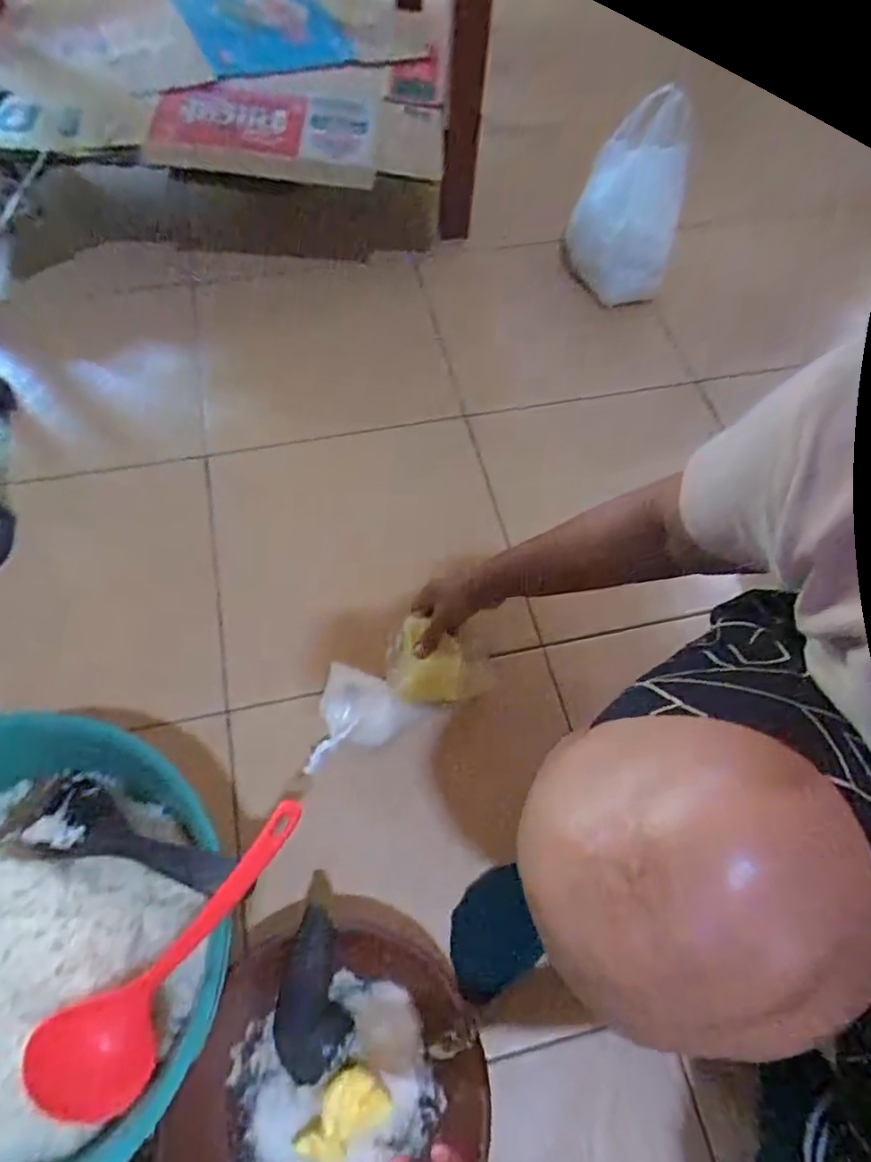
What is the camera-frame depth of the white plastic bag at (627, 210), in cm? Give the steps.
Opposite edges: (671, 84), (599, 303)
Physical span parallel to the image plane ≈ 37.6 cm
Span in pixels = √((671 - 599)² + (303 - 84)²) = 231 px
Focal length ≈ 630 px
Distance = focal length · physical span / span in pixels = 630 · 37.6 / 231 = 102.5 cm
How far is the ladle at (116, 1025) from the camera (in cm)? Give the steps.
Opposite edges: (22, 1076), (299, 820)
Physical span parallel to the image plane ≈ 28.5 cm
Span in pixels = √((299 - 22)² + (1076 - 820)²) = 377 px
Distance = focal length · physical span / span in pixels = 630 · 28.5 / 377 = 47.6 cm
